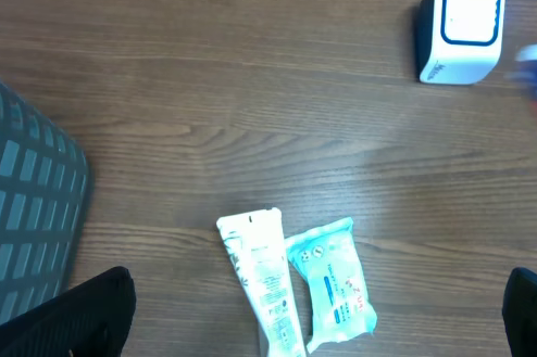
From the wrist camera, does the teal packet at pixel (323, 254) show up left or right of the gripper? I'd say right.
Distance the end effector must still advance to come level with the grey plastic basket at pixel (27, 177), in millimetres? Estimated 163 mm.
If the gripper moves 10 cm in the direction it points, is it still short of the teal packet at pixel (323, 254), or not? yes
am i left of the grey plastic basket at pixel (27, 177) no
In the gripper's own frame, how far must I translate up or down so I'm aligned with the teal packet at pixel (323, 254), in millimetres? The up/down offset of the teal packet at pixel (323, 254) from the tool axis, in the gripper's frame, is 189 mm down.
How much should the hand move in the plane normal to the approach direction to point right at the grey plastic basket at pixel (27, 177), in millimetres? You'd move 218 mm to the left and 55 mm down.
